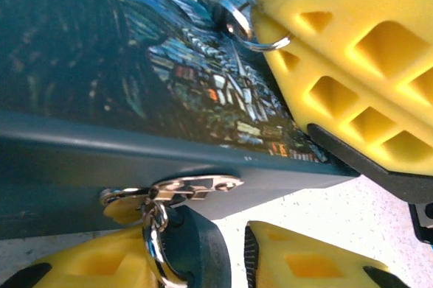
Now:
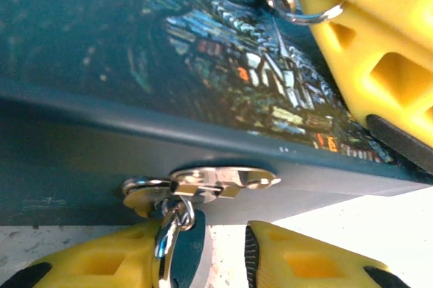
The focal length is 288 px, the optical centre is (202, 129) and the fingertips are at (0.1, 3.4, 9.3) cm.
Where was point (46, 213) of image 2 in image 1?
[12, 227]
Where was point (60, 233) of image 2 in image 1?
[23, 244]
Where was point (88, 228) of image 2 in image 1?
[52, 238]
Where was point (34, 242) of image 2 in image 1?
out of view
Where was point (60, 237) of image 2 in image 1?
[23, 248]
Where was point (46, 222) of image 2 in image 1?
[8, 236]
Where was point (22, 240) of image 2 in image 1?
out of view
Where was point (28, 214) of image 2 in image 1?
out of view
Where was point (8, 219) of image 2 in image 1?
out of view
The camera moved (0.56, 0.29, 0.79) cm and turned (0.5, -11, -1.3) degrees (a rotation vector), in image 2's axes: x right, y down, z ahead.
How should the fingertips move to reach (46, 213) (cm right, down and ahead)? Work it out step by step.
Same point in image 1: (12, 227)
Lens distortion: small
Without the rotation = (12, 227) rotated by (-0.5, 11, 1.3) degrees = (81, 217)
Disparity in x = 81 - 46 = 35 px
Pixels from centre = 81 - 202 = -121 px
Depth = (focal length * move right - pixels from centre * move ahead) / disparity = (288 * 0.56 - (-121) * 0.79) / 35 = (161.28 - (-95.59)) / 35 = 256.87 / 35 = 7.3 cm
Right of the camera = (x - centre x) * depth / focal length = (46 - 202) * 7.3 / 288 = -4.0 cm
Down from the camera = (y - centre y) * depth / focal length = (213 - 129) * 7.3 / 288 = 2.1 cm
Offset = (right, down, depth) - fingertips = (-4.0, 2.1, 7.3) - (0.1, 3.4, 9.3) = (-4.1, -1.3, -2.0) cm
Is that point where the fingertips would close? no
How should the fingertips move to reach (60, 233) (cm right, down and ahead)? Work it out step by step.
Same point in image 1: (23, 244)
Lens distortion: small
Without the rotation = (23, 244) rotated by (-0.5, 11, 1.3) degrees = (90, 233)
Disparity in x = 90 - 60 = 30 px
Pixels from centre = 90 - 202 = -112 px
Depth = (focal length * move right - pixels from centre * move ahead) / disparity = (288 * 0.56 - (-112) * 0.79) / 30 = (161.28 - (-88.48)) / 30 = 249.76 / 30 = 8.3 cm
Right of the camera = (x - centre x) * depth / focal length = (60 - 202) * 8.3 / 288 = -4.1 cm
Down from the camera = (y - centre y) * depth / focal length = (233 - 129) * 8.3 / 288 = 3.0 cm
Offset = (right, down, depth) - fingertips = (-4.1, 3.0, 8.3) - (0.1, 3.4, 9.3) = (-4.2, -0.4, -1.0) cm
Is that point where the fingertips would close? maybe
